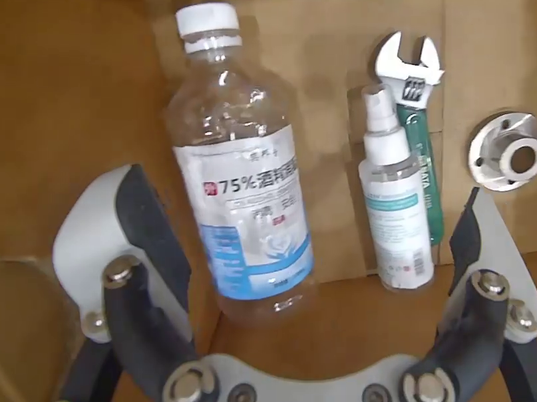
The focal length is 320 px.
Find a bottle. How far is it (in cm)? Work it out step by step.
Location: (228, 127)
Edges: (184, 178), (293, 146)
Size in the image = √((293 - 184)² + (178 - 146)²) = 114 px
Real size ≈ 6.2 cm
Distance = focal length · real size / size in the image = 320 · 6.2 / 114 = 17.4 cm
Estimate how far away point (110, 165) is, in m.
0.143
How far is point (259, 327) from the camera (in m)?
0.207
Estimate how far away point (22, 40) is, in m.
0.107
